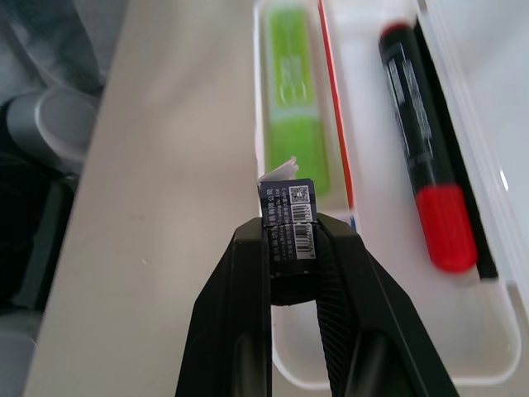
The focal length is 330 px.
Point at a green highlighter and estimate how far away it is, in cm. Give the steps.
Location: (294, 126)
Edge pixels: (268, 104), (317, 99)
Size in the image = sqrt((317 - 268)^2 + (104 - 99)^2) = 49 px
Real size ≈ 2.6 cm
Distance from the camera = focal length * real size / size in the image = 330 * 2.6 / 49 = 17.5 cm
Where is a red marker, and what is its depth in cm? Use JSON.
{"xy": [440, 200], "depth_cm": 13.5}
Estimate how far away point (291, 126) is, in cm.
16.4
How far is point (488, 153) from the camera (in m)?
0.146
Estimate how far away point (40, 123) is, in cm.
30.3
